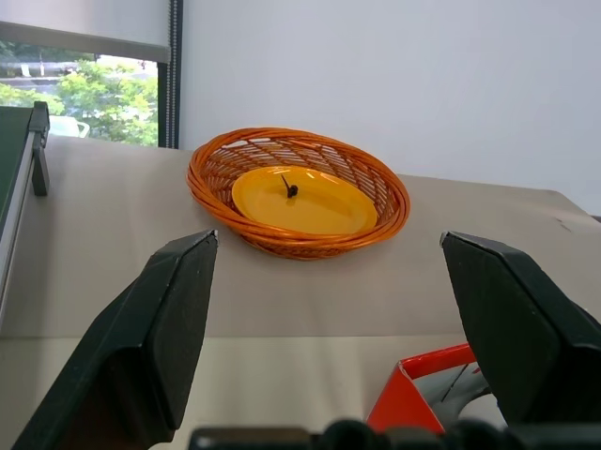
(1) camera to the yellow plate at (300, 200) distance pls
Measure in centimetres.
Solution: 50 cm
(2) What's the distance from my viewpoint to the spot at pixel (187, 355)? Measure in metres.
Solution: 0.08 m
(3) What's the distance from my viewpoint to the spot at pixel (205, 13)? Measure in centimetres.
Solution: 63 cm
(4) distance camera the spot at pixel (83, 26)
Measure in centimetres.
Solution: 58 cm
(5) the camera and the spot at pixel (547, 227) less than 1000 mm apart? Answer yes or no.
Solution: yes
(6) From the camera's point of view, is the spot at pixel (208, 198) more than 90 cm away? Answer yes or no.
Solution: no
